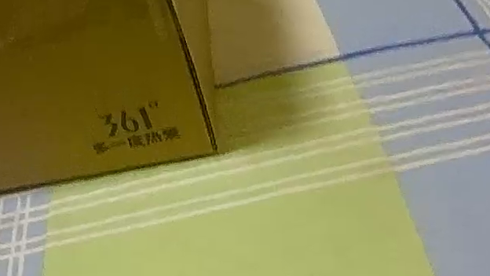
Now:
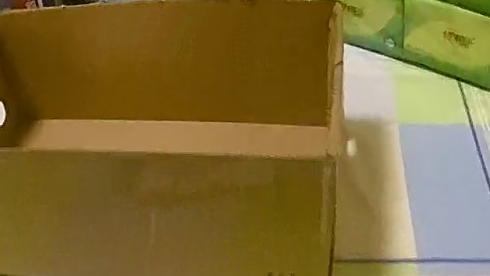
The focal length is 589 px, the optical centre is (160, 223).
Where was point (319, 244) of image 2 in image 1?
[160, 42]
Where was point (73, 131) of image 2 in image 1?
out of view
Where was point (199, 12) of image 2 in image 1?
out of view
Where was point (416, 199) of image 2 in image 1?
out of view
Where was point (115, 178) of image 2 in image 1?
out of view
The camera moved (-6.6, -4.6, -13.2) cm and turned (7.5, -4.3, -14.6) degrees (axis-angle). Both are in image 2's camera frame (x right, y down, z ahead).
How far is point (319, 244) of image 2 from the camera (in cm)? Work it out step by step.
Same point in image 1: (160, 42)
Lens distortion: too large to triangulate
Depth: about 33.8 cm
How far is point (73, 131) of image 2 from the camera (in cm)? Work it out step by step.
Same point in image 1: out of view, so can't triangulate
Depth: about 58.3 cm
